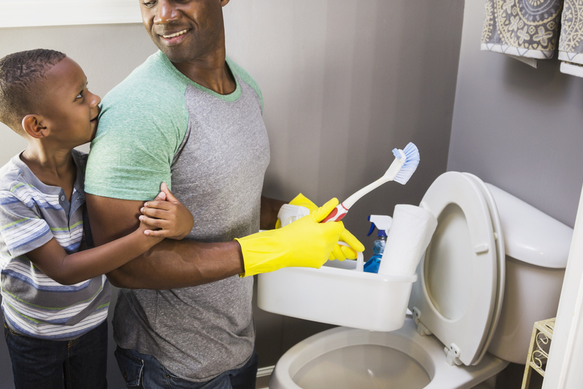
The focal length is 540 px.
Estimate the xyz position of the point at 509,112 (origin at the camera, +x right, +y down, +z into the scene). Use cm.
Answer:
(55, -21, 139)

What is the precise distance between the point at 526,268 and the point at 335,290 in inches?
16.1

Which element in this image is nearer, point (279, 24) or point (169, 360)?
point (169, 360)

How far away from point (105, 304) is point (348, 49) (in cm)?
88

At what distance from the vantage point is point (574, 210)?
121cm

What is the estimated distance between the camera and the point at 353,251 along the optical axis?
1279 mm

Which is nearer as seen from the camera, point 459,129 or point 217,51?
point 217,51

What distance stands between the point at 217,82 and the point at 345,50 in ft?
1.58

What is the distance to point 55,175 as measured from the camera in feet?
3.40

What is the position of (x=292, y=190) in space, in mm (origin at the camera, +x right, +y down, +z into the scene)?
(1, -12, 1547)

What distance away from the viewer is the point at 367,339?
4.79 ft

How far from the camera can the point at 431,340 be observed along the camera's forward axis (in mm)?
1412

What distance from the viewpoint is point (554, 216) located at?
128cm

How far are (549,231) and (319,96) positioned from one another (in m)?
0.66

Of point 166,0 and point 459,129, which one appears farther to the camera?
point 459,129

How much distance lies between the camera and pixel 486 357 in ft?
4.32

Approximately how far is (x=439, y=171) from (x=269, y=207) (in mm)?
614

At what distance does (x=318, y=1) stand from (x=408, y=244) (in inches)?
25.7

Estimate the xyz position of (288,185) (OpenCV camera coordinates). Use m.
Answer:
(-0.01, -0.03, 1.54)

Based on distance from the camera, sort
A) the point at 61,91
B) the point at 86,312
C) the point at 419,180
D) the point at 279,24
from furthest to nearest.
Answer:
the point at 419,180, the point at 279,24, the point at 86,312, the point at 61,91

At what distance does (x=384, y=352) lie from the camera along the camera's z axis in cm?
148

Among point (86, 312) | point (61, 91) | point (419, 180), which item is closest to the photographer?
point (61, 91)

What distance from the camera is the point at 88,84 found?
4.22 ft
